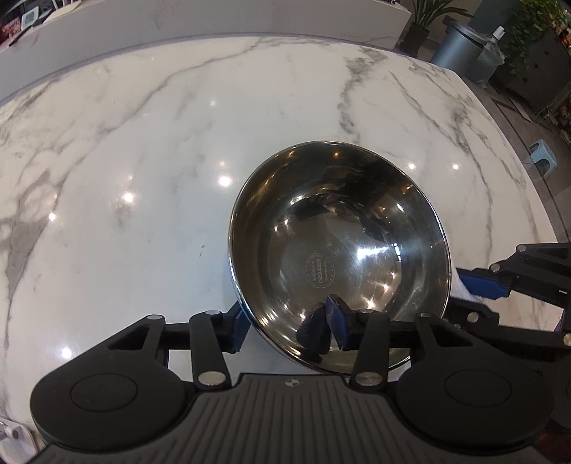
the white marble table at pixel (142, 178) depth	196 mm
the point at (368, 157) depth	161 mm
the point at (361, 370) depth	64 mm
